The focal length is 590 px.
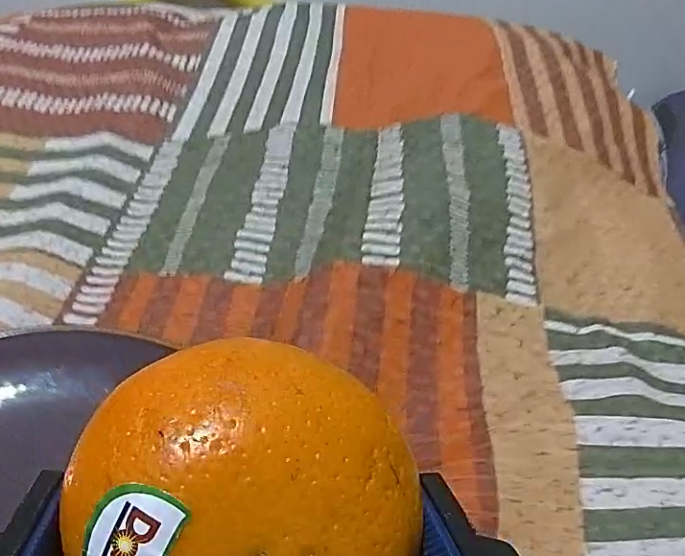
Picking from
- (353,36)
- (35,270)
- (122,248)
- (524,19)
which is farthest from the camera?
(524,19)

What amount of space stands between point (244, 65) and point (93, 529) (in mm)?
393

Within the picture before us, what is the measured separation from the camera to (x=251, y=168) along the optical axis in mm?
323

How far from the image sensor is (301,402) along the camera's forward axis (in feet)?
0.304

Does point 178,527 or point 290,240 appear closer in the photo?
point 178,527

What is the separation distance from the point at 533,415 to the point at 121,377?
15.3 cm

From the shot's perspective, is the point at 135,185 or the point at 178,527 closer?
the point at 178,527

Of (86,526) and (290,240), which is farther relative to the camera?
(290,240)

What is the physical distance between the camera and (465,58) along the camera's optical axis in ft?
1.274

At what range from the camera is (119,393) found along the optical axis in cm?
9.7

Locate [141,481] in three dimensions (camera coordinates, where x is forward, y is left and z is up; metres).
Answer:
(0.080, 0.029, -0.030)

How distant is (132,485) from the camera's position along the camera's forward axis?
0.261 ft

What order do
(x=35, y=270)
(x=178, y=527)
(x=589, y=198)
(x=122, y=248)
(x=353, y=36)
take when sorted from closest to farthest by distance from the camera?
(x=178, y=527) < (x=35, y=270) < (x=122, y=248) < (x=589, y=198) < (x=353, y=36)

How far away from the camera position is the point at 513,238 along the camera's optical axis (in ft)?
0.937

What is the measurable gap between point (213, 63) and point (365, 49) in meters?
0.113

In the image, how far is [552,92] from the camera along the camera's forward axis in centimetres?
37.5

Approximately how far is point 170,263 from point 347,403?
0.195 meters

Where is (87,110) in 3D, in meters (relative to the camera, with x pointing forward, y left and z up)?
(0.371, 0.170, 0.119)

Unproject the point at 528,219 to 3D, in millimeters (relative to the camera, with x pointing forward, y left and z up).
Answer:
(295, -96, 31)

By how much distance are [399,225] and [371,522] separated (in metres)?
0.196

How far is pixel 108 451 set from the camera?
8.5cm

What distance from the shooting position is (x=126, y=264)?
0.279 m

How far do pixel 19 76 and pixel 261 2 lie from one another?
2.736ft
